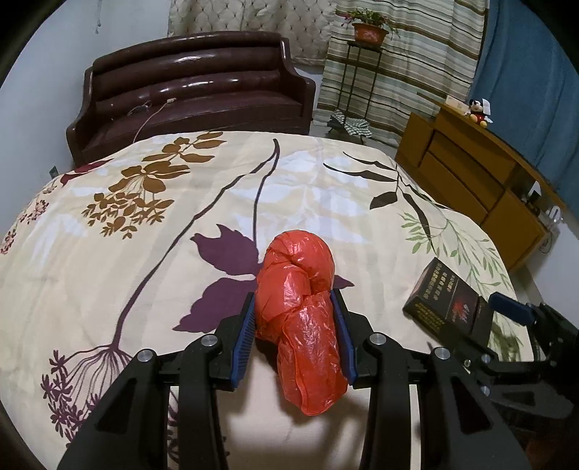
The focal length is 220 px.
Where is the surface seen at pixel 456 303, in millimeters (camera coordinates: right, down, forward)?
(135, 50, 141)

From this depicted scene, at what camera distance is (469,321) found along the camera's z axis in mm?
131

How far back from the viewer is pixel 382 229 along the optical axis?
0.714ft

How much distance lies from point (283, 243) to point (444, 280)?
14.4 centimetres

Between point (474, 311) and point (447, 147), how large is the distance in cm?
151.9

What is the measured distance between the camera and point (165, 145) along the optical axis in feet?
1.078

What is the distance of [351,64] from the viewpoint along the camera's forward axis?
1471mm

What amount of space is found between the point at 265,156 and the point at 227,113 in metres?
1.293

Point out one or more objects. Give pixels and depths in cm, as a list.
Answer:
- bedspread (181, 224): 18.8 cm
- crumpled red plastic bag (300, 318): 9.4 cm
- brown sofa (195, 98): 137.8 cm

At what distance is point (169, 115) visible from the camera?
1.139 m

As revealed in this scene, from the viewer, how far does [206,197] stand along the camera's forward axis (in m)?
0.218

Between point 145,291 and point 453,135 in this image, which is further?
point 453,135

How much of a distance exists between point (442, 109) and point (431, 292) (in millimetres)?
1587

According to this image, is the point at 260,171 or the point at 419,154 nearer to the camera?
the point at 260,171

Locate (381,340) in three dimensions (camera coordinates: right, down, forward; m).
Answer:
(0.034, 0.037, 0.074)

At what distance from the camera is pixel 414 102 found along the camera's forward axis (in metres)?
1.526

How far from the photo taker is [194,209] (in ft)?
0.667

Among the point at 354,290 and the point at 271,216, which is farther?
the point at 271,216
